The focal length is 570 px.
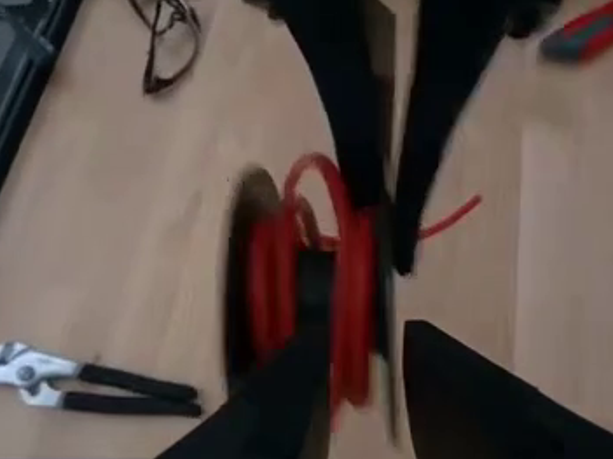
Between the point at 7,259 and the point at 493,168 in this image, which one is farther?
the point at 7,259

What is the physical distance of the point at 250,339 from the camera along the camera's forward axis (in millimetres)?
135

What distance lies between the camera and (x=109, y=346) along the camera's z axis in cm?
44.6

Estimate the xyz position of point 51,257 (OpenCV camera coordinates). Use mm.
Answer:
(-223, 25, 496)

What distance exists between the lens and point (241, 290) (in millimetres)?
136

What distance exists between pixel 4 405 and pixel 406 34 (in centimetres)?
45.8

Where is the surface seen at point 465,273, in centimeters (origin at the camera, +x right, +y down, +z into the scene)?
(11.5, 3.2, 40.5)

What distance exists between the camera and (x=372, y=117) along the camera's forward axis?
0.136 metres

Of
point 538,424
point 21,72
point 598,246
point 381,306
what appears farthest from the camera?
point 21,72

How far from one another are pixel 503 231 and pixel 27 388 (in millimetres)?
381

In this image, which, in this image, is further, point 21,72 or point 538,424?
point 21,72

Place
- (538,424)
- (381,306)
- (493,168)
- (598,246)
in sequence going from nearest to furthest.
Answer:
(538,424), (381,306), (598,246), (493,168)

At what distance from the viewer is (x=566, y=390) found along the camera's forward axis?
1.170 ft

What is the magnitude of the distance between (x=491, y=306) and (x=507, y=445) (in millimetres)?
347

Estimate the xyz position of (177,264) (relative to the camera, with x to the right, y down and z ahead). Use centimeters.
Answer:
(-10.6, 2.9, 46.4)

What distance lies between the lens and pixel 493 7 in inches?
4.58

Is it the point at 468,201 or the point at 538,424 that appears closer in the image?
the point at 538,424

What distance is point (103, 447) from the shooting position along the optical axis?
411 millimetres

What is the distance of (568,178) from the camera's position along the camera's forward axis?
418 millimetres

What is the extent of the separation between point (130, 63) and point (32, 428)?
35.4cm

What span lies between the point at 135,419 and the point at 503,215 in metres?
0.312

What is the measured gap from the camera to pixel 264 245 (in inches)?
5.34

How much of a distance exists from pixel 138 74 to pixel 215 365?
312 millimetres
